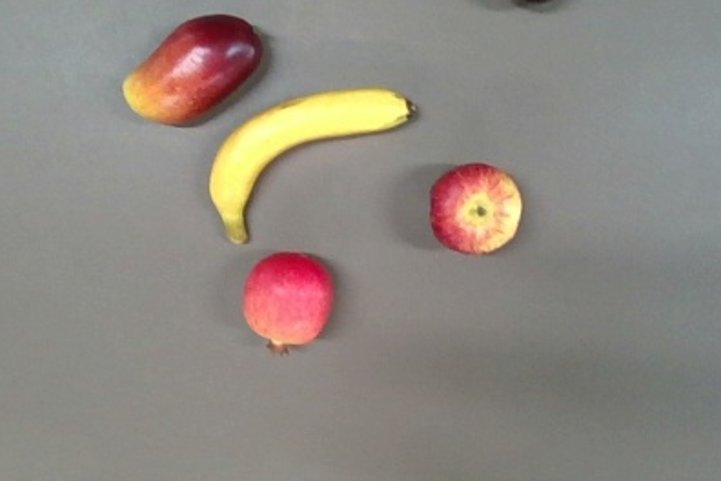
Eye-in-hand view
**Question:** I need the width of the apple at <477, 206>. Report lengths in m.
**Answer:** 0.070

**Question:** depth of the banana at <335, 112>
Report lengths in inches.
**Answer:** 22.7

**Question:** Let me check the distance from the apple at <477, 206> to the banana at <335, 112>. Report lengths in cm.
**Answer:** 13.8

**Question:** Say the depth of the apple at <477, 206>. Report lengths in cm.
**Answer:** 55.1

